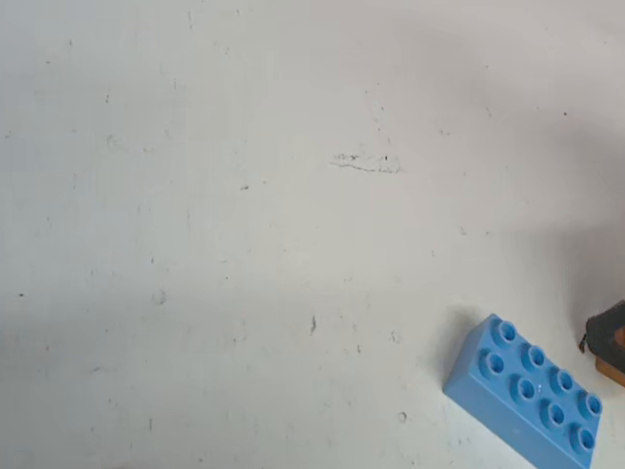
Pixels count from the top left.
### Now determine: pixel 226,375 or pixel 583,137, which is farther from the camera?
Pixel 583,137 is the more distant one.

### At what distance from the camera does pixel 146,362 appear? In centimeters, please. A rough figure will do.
The depth is 23 cm.

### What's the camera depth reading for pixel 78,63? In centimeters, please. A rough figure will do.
Roughly 27 cm.

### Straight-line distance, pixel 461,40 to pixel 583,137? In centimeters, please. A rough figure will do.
They're about 10 cm apart.

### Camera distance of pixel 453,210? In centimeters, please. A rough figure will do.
Depth: 32 cm.

